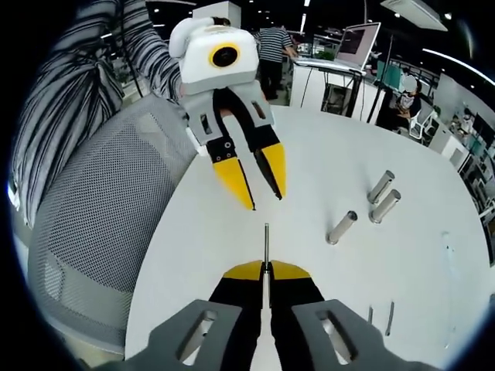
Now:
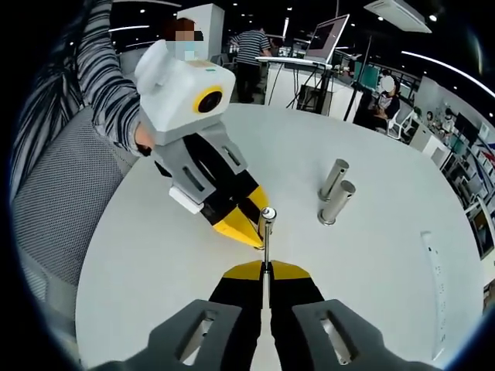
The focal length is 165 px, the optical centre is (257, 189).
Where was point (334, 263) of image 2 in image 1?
[382, 255]
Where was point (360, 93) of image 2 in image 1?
[383, 93]
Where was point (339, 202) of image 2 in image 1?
[387, 205]
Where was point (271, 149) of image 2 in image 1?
[325, 155]
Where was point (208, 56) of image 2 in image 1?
hidden
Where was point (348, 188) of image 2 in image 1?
[397, 195]
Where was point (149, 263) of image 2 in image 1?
[232, 263]
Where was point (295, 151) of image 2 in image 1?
[344, 158]
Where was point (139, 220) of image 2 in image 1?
[213, 222]
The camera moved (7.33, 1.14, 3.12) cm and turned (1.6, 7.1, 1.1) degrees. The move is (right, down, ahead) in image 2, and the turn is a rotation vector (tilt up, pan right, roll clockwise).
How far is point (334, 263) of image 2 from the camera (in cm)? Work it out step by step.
In image 1: (382, 255)
Lens distortion: too large to triangulate
Depth by eye ≈ 16.6 cm
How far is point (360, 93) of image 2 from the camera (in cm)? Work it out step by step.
In image 1: (383, 93)
Lens distortion: too large to triangulate
Depth by eye ≈ 143.6 cm
